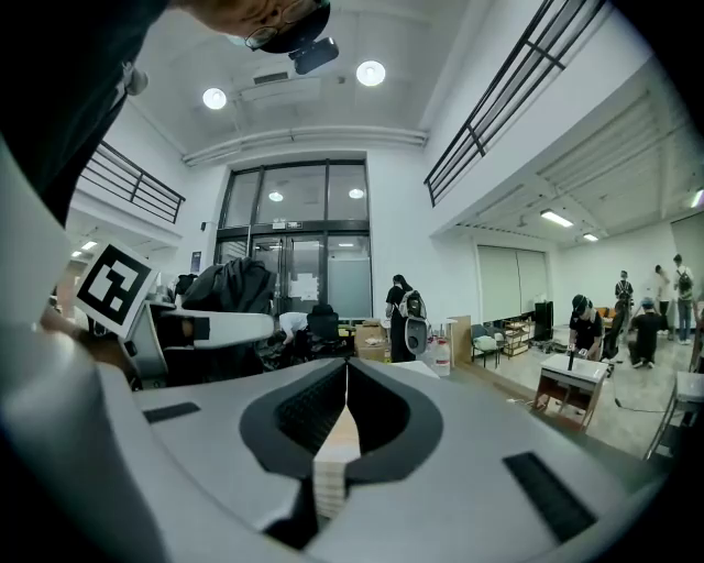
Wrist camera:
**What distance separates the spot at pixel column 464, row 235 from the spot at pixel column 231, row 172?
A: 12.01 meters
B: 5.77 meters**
B

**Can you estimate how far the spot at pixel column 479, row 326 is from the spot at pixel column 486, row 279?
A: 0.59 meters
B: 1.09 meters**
B

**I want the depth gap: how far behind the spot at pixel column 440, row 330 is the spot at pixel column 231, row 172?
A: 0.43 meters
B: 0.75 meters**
B

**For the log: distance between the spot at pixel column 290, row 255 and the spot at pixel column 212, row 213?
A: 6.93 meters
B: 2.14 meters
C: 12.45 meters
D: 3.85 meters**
B

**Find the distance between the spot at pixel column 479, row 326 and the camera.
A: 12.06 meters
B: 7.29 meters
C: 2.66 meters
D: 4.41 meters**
C

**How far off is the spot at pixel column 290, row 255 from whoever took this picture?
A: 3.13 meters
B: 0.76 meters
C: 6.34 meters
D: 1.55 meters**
A

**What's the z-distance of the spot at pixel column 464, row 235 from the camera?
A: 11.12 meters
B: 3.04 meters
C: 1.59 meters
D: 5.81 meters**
B

